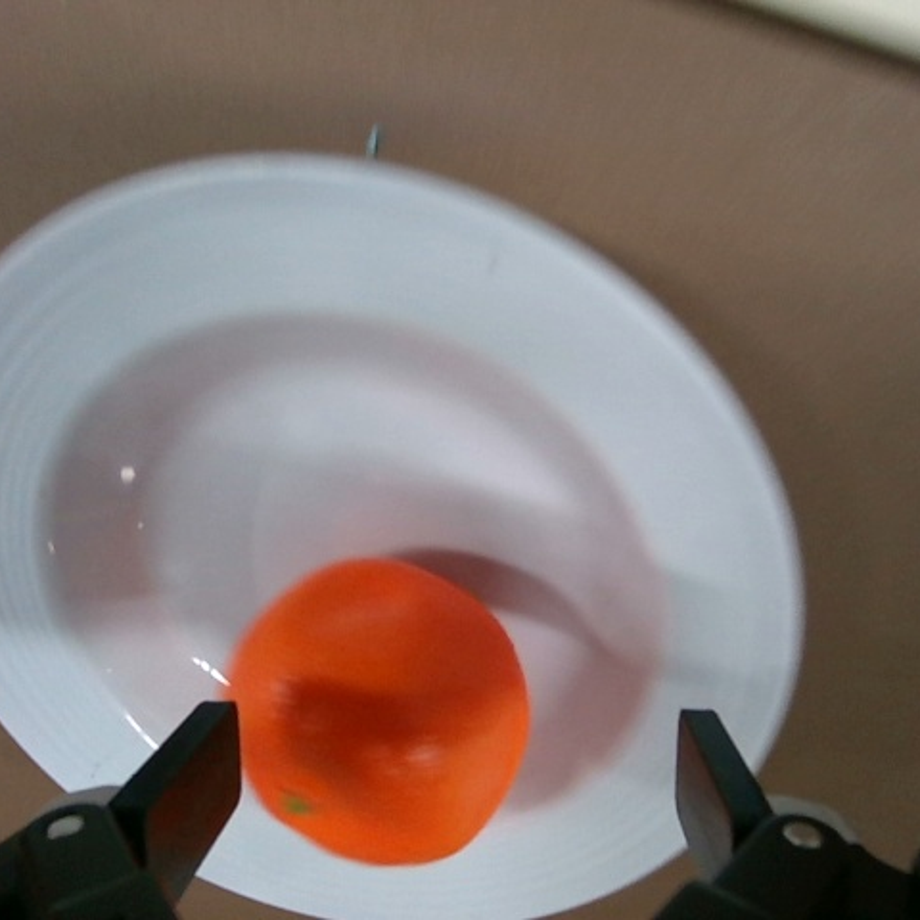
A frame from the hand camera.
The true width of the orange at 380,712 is 70 mm.
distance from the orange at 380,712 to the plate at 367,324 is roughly 83 mm
